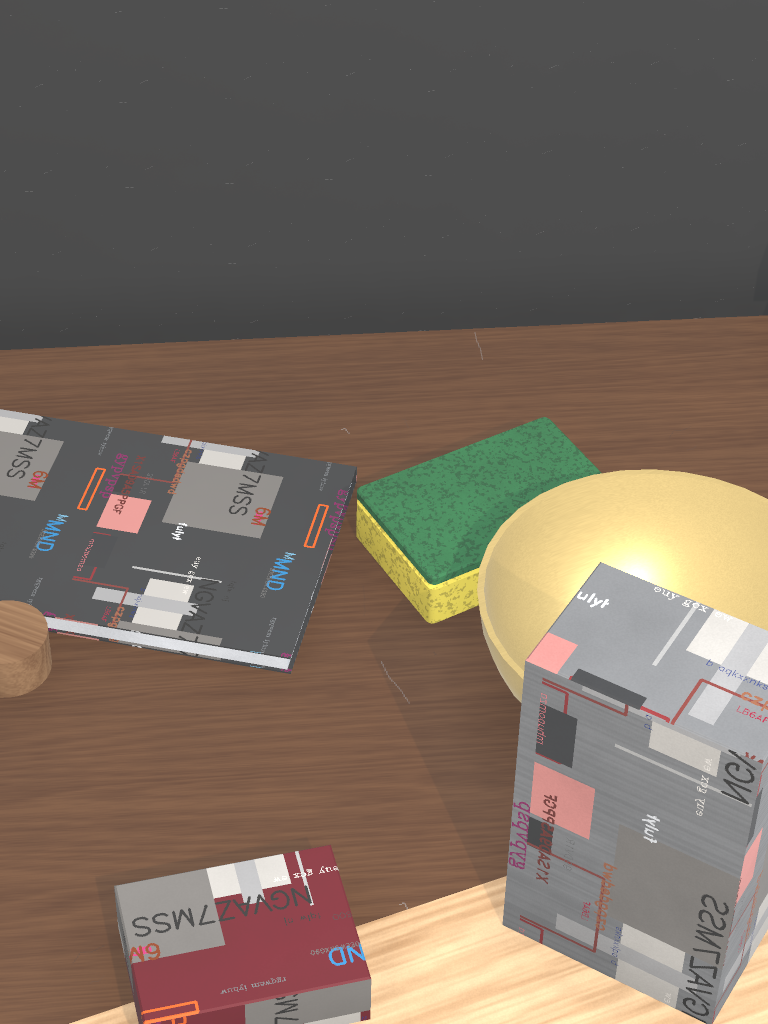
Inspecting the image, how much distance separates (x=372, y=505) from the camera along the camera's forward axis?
1092 millimetres

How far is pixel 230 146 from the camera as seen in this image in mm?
1178

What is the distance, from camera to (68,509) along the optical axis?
1.118 meters

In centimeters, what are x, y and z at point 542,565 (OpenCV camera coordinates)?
(7.3, 2.5, 106.2)

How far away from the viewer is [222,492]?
44.43 inches

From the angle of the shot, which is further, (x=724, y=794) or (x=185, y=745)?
(x=185, y=745)

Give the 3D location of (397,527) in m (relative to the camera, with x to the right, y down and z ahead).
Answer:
(0.006, 0.007, 1.081)

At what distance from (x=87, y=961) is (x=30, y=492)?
0.274 meters

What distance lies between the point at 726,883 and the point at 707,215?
0.482 m

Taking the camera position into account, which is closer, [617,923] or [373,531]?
[617,923]

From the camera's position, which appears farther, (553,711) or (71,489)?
(71,489)

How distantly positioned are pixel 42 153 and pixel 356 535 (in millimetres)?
255

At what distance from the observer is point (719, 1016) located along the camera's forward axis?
923 mm

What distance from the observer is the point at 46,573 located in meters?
1.085

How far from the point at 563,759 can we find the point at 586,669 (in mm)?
45

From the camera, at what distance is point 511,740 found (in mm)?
1029

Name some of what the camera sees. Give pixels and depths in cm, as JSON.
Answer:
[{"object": "box", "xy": [245, 944], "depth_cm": 90.9}]

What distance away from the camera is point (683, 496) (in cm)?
106.9
